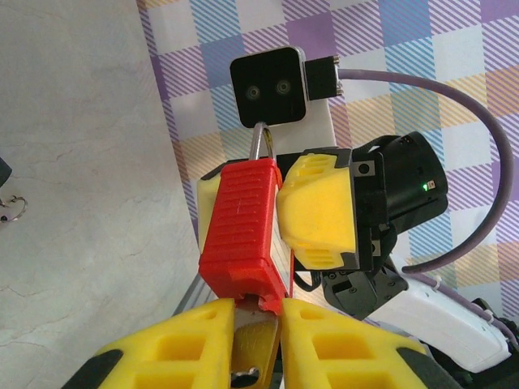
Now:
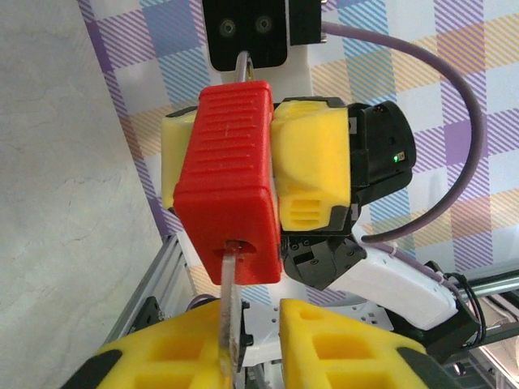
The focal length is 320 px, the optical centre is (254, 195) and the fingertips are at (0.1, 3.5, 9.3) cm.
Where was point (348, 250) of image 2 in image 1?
[388, 280]
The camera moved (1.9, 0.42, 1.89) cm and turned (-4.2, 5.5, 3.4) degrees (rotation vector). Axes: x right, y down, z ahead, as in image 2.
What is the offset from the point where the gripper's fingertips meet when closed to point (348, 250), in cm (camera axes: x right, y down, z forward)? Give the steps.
In image 1: (388, 280)
Lens distortion: too large to triangulate
Estimated depth: about 28.0 cm
Right of the camera = (x - centre x) * depth / focal length = (348 - 254) * 28.0 / 320 = 8.2 cm
Down from the camera = (y - centre y) * depth / focal length = (250 - 195) * 28.0 / 320 = 4.8 cm
From the fingertips = (right, down, depth) - fingertips = (8.2, 4.8, 28.0) - (0.1, 3.5, 9.3) = (8.1, 1.3, 18.7) cm
Between the fingers? no
